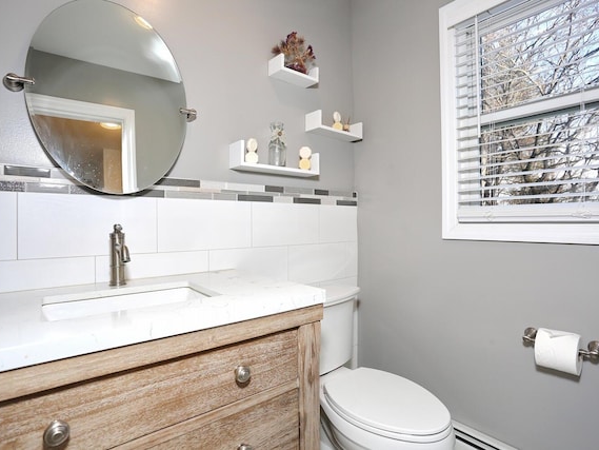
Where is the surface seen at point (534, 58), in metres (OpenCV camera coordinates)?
(0.94, -0.66, 1.33)

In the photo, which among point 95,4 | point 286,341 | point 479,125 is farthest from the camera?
point 479,125

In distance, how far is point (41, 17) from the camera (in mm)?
1070

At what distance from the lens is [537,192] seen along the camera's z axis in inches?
52.6

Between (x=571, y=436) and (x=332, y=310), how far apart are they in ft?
3.12

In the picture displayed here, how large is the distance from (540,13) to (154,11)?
150cm

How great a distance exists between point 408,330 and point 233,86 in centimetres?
143

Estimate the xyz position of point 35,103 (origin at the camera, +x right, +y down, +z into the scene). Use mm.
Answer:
(-806, -369, 1037)

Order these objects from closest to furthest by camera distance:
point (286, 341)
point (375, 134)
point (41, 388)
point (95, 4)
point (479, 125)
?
1. point (41, 388)
2. point (286, 341)
3. point (95, 4)
4. point (479, 125)
5. point (375, 134)

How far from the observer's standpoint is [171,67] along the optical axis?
4.24 feet

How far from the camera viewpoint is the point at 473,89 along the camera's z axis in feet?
4.96

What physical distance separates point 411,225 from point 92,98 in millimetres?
1427

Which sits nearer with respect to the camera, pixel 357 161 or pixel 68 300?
pixel 68 300

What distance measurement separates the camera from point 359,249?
1945mm

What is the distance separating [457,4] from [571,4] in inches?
16.9

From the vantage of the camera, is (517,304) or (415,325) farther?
(415,325)

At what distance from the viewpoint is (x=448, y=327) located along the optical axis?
5.02 ft

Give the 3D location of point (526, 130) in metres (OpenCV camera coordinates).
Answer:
(0.93, -0.39, 1.37)

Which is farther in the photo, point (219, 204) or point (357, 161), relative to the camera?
point (357, 161)

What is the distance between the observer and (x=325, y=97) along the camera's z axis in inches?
72.7

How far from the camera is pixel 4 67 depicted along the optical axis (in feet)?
3.30

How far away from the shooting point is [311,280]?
172 centimetres

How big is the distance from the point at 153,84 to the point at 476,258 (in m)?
1.48
